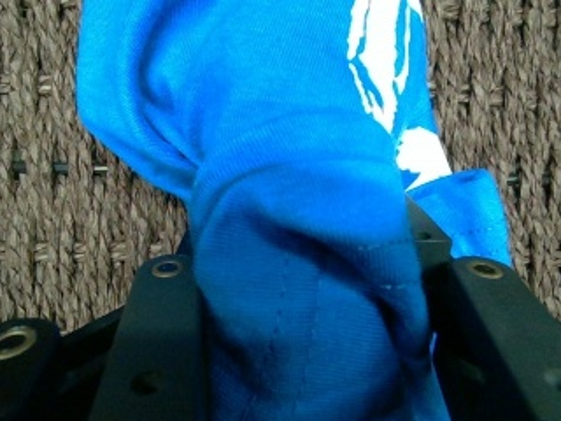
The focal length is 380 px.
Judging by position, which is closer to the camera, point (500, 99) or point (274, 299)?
point (274, 299)

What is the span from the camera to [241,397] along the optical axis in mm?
68

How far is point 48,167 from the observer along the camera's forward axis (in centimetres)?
11.4

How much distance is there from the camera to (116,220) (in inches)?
4.59

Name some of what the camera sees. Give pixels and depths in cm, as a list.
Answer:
- blue garment [293,176]: 6.7 cm

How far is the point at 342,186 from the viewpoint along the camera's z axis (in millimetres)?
66

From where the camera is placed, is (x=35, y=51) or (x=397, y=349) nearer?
(x=397, y=349)

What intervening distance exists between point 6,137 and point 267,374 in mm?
106

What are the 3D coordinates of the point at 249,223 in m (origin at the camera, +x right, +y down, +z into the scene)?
(-0.006, 0.002, 0.069)

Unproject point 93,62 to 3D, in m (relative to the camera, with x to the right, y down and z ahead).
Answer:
(-0.043, -0.034, 0.086)

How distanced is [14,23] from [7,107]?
0.083 feet

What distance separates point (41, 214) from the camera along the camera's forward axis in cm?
11.5

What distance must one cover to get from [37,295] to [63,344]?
0.066m

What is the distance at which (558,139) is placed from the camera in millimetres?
123

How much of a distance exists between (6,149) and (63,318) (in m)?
0.054

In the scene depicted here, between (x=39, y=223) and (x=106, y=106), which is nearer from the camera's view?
(x=106, y=106)

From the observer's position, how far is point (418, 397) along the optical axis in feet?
0.236

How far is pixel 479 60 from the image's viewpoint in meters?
0.121
